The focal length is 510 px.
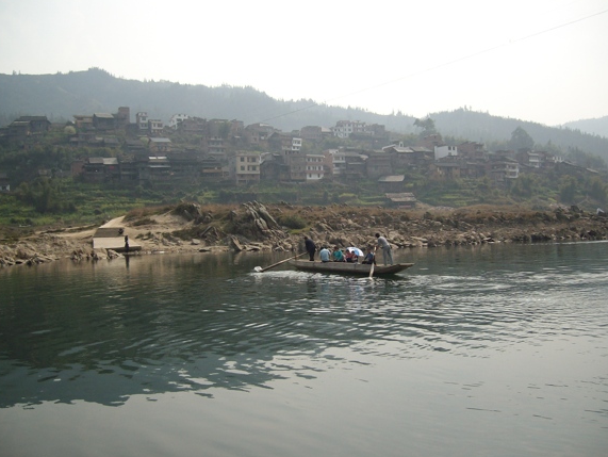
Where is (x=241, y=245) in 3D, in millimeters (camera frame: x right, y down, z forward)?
(-6465, 1751, 52813)

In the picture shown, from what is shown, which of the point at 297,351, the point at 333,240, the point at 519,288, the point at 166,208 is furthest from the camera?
the point at 166,208

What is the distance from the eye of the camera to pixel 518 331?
16.0 meters

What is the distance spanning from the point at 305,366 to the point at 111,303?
13170mm

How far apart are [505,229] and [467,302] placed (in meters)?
43.0

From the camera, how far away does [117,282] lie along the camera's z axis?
29850mm

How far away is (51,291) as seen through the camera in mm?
26999

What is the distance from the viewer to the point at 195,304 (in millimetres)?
22317

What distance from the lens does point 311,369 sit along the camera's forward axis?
1283 centimetres

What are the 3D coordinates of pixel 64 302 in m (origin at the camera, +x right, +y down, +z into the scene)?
(-10.95, 3.36, 23.51)

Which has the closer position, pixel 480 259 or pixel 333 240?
pixel 480 259

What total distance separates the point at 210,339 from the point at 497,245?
42.5m

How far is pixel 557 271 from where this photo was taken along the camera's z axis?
1177 inches

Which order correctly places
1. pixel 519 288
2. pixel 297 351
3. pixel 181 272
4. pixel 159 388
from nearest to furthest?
pixel 159 388, pixel 297 351, pixel 519 288, pixel 181 272

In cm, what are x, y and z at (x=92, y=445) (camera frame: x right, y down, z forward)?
(-381, 391, 927)

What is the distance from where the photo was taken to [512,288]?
24.3 m

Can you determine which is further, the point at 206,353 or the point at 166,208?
the point at 166,208

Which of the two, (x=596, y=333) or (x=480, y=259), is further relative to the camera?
(x=480, y=259)

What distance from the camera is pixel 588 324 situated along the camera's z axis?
654 inches

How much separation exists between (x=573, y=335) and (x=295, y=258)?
21469 millimetres

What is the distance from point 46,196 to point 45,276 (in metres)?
43.6

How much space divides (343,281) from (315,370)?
610 inches

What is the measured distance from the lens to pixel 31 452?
362 inches
